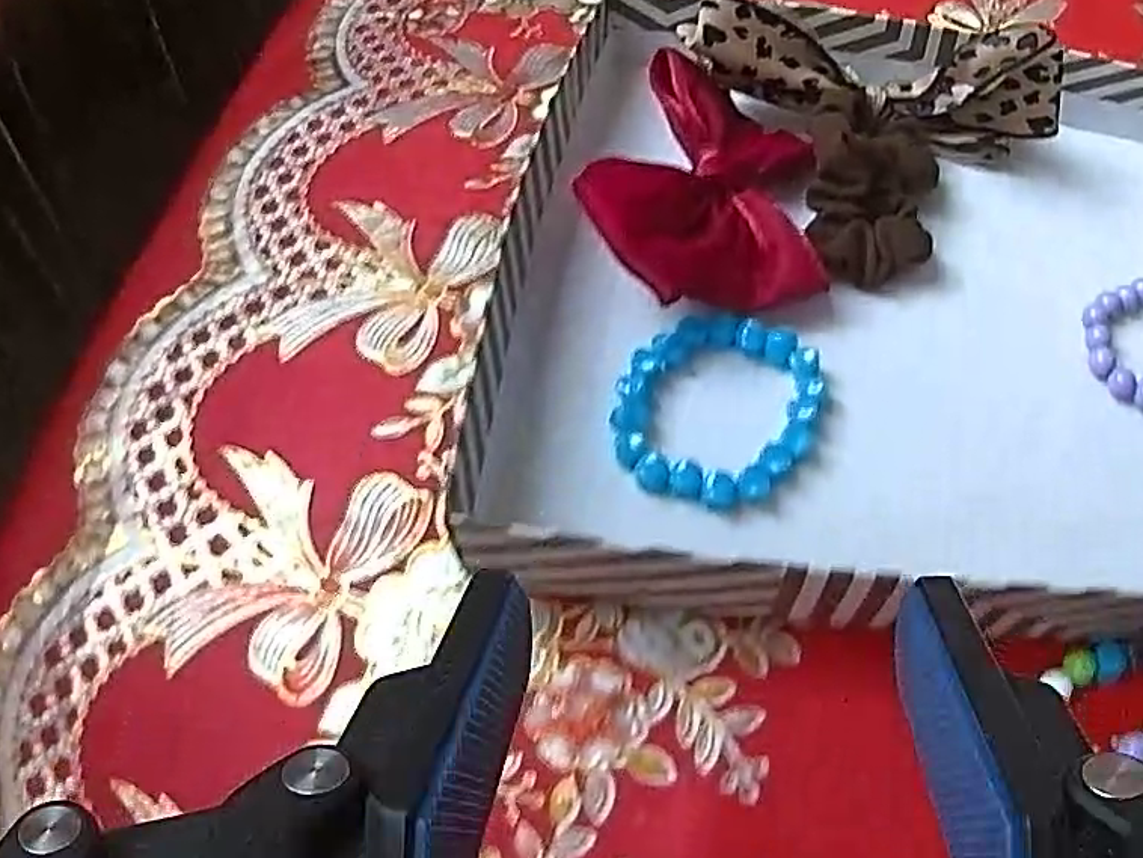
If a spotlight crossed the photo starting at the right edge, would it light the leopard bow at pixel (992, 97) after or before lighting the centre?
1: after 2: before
2
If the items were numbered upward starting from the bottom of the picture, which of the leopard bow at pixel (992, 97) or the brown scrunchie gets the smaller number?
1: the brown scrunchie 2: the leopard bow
1
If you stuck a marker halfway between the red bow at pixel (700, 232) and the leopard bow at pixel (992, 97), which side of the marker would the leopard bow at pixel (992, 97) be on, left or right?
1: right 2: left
1
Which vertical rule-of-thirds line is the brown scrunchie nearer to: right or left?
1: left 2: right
2
